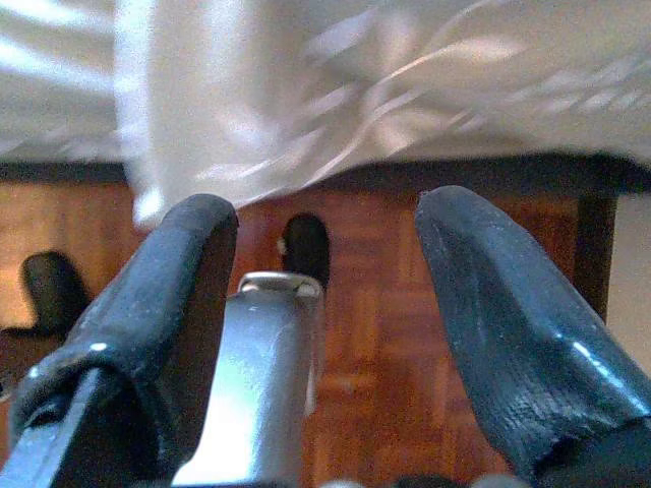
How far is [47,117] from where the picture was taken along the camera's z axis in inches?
9.01

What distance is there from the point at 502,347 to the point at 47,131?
281 mm

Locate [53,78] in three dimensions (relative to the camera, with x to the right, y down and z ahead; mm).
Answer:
(-134, -80, 200)

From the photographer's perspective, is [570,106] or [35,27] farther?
[570,106]

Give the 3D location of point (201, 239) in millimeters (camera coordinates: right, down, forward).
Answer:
(-22, 0, 73)

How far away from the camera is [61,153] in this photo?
0.939 feet

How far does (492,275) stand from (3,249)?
772mm

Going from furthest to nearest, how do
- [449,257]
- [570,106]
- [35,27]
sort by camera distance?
[570,106] > [35,27] > [449,257]

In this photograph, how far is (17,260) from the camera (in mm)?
637

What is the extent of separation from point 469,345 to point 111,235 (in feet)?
2.192

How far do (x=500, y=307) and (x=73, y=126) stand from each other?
26.1 centimetres

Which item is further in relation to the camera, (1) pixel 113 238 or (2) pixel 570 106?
(1) pixel 113 238

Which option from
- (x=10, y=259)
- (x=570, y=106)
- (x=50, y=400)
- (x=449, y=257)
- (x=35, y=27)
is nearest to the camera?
(x=50, y=400)

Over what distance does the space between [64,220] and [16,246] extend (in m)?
0.087

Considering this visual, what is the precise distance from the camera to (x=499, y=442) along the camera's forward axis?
6.3cm

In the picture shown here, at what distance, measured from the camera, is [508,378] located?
0.062m

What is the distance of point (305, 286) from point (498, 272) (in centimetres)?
31.1

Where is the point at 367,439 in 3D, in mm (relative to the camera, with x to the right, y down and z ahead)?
(76, 349, 713)

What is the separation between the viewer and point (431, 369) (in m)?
0.696

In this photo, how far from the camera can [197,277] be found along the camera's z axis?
6.7cm

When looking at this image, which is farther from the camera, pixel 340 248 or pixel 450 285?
pixel 340 248

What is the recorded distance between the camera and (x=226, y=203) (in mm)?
94

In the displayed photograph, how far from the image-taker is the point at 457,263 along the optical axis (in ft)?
0.251
